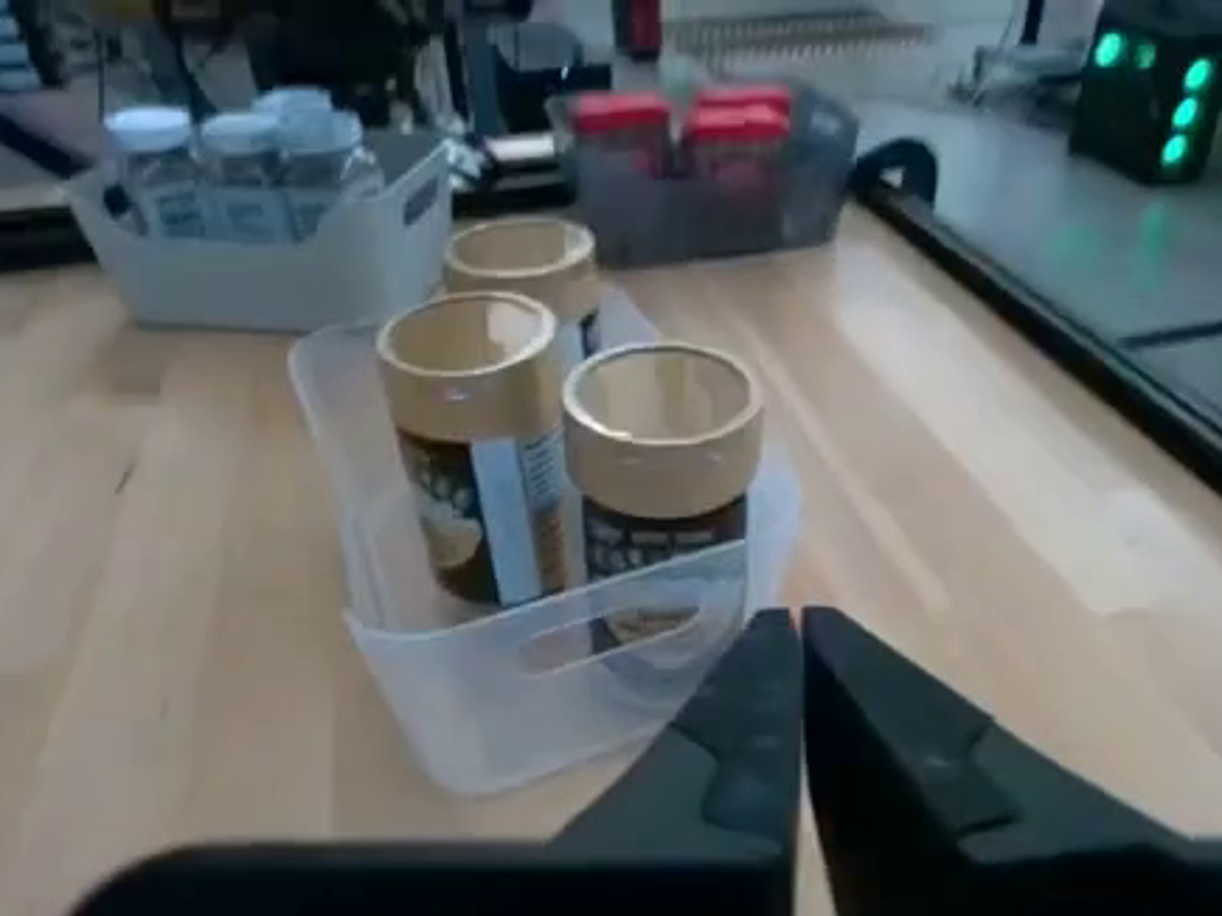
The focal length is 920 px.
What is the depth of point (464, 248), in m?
0.353
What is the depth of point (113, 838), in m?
0.279
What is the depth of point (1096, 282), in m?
2.703
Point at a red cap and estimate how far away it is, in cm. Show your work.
Location: (608, 110)
Endpoints: (574, 112), (669, 112)
Span in pixels = 669 - 574 = 95 px
Actual span ≈ 6.3 cm
Depth = focal length · actual span / span in pixels = 920 · 6.3 / 95 = 61.0 cm
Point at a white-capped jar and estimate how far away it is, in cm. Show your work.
Location: (147, 127)
Endpoints: (145, 107), (169, 237)
Span in pixels = √((169 - 145)² + (237 - 107)²) = 132 px
Actual span ≈ 7.3 cm
Depth = focal length · actual span / span in pixels = 920 · 7.3 / 132 = 50.9 cm
